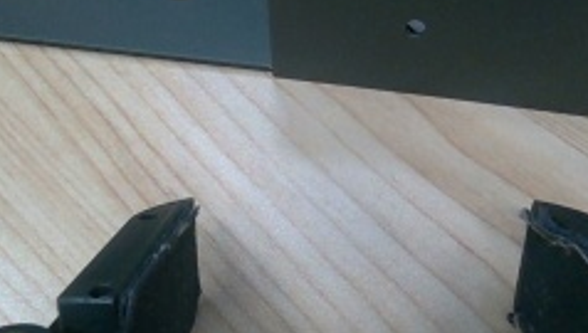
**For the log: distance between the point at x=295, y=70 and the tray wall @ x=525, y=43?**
Close to 53 mm.

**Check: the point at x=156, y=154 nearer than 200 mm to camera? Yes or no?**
yes

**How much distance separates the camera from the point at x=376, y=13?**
Around 119 mm.

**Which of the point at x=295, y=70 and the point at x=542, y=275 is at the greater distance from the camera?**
Looks like the point at x=295, y=70.

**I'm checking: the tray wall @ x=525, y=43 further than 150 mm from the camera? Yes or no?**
no

